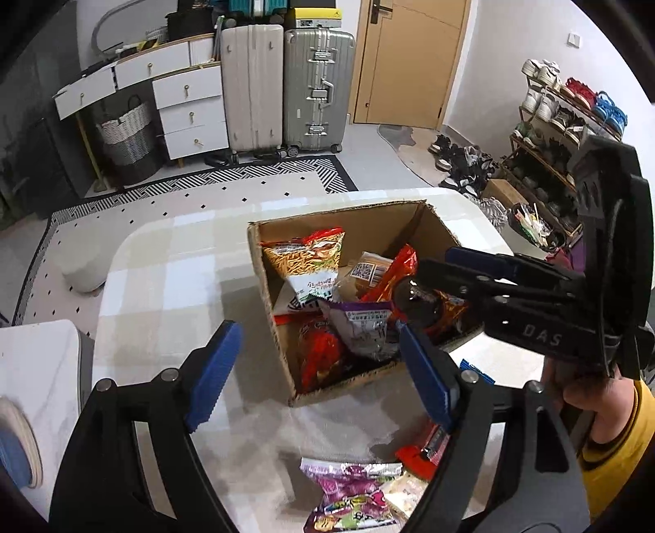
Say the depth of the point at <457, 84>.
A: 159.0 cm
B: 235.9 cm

A

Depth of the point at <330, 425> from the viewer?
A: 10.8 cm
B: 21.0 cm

B

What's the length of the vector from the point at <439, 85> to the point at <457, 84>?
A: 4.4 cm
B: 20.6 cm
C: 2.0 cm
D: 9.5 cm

B

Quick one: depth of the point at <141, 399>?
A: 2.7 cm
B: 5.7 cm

B

